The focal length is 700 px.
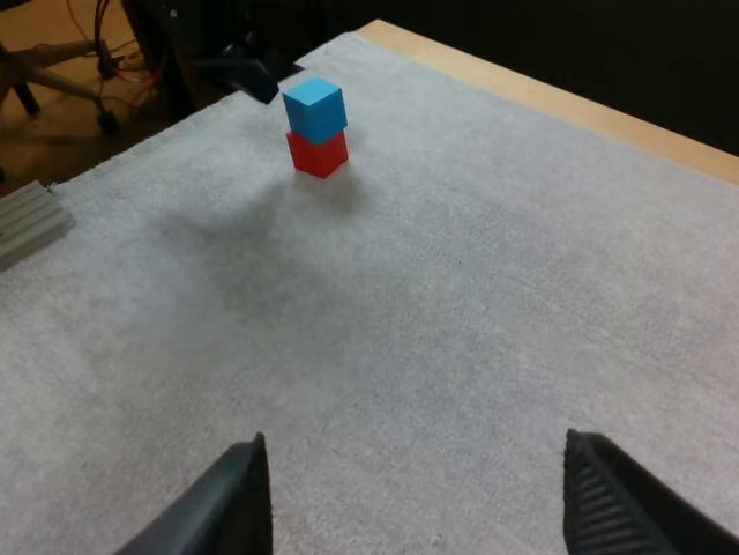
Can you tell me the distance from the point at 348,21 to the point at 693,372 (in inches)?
29.95

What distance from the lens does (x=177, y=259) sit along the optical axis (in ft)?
2.017

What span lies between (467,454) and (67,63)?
2.473 metres

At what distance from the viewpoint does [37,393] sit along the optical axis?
529 mm

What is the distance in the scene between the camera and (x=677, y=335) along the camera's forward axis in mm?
494

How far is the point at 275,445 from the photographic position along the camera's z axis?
47.1 cm

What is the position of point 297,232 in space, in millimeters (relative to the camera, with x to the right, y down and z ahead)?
(-71, -49, 621)

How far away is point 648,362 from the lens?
48.2 centimetres

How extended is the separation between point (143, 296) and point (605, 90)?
1.789 feet

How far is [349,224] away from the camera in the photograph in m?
0.621

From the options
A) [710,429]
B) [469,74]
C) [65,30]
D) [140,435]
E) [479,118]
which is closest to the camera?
[710,429]

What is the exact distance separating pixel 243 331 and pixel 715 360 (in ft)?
1.113

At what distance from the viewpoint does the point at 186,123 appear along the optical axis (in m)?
0.770

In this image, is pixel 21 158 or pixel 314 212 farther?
pixel 21 158

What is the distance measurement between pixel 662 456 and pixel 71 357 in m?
0.430

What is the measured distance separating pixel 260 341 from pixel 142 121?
1.803 metres

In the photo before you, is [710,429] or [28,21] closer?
[710,429]

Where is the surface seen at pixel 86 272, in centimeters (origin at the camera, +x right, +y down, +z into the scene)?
(-25.5, -1.4, 61.8)

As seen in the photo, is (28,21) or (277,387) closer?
(277,387)

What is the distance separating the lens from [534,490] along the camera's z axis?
42.7 centimetres

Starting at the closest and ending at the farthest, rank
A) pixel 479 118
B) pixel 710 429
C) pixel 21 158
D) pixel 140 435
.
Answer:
pixel 710 429
pixel 140 435
pixel 479 118
pixel 21 158

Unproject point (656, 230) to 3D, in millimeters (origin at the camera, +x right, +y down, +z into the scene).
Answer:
(224, -47, 570)

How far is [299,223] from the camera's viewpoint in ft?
2.066
